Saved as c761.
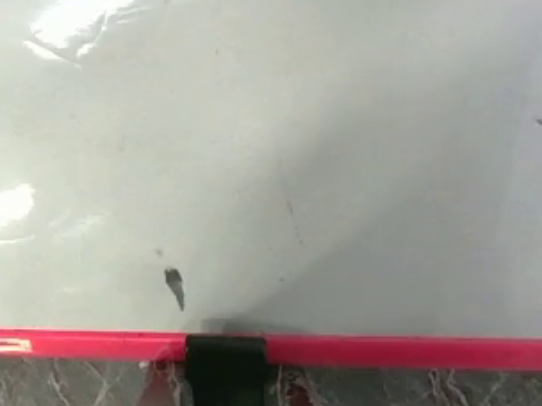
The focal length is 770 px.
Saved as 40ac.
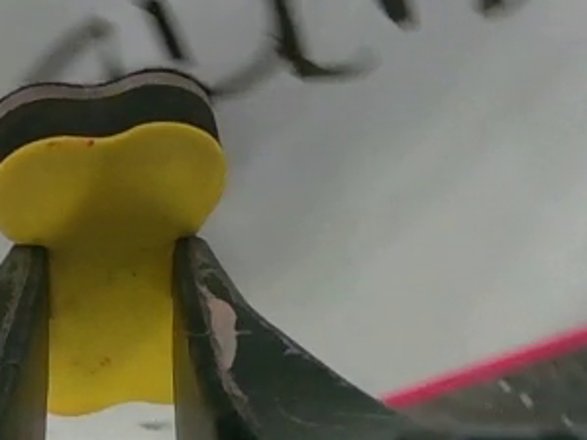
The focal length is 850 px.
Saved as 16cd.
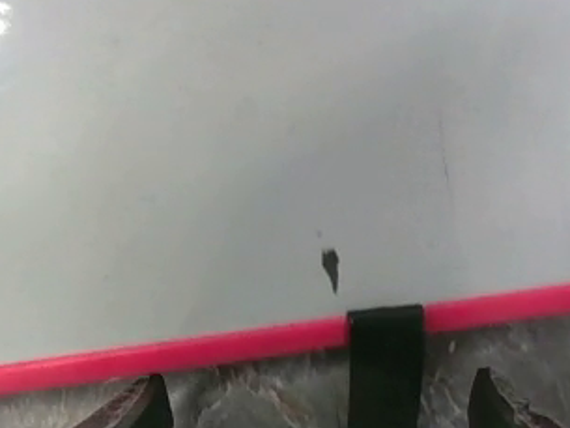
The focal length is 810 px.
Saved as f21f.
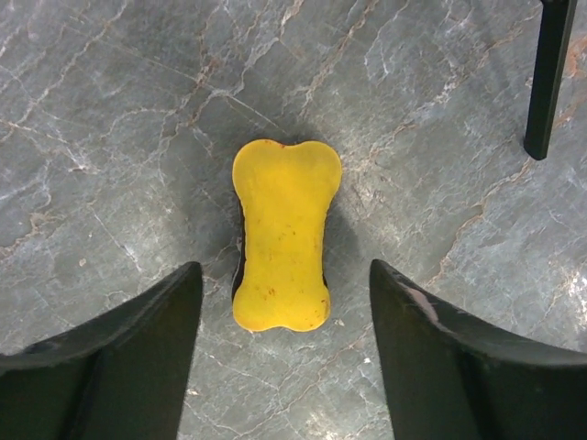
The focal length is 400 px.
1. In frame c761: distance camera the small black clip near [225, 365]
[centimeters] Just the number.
12.6
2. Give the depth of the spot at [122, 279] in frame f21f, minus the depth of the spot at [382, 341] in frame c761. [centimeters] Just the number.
3.6
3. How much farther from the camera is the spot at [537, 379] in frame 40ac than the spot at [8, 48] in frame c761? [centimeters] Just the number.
15.3
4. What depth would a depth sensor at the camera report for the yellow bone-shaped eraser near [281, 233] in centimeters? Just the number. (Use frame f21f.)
14.1
